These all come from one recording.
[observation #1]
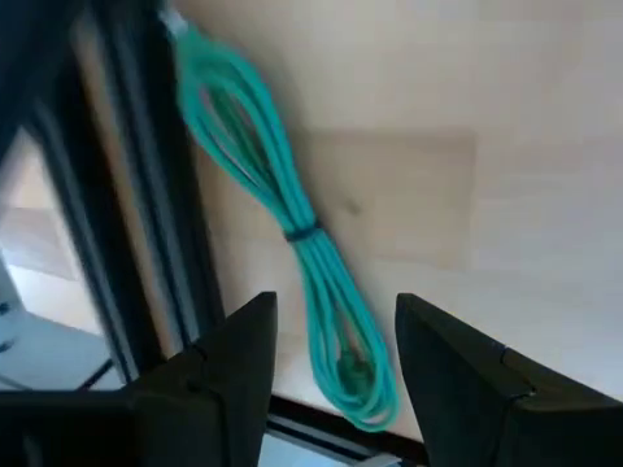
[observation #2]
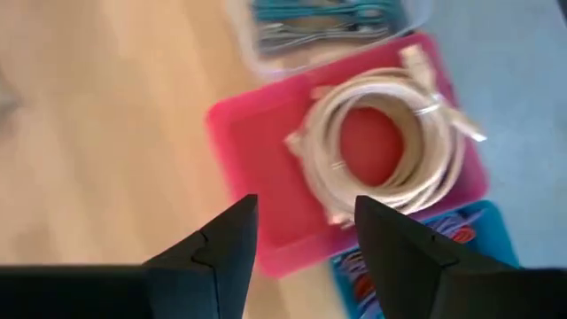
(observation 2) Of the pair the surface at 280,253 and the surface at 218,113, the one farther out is the surface at 280,253.
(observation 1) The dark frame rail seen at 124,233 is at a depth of 20 cm.
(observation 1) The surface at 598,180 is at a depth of 12 cm.
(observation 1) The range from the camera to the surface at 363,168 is 15 cm.
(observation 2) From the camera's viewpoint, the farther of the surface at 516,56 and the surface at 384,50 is the surface at 516,56.
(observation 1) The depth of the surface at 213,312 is 21 cm.
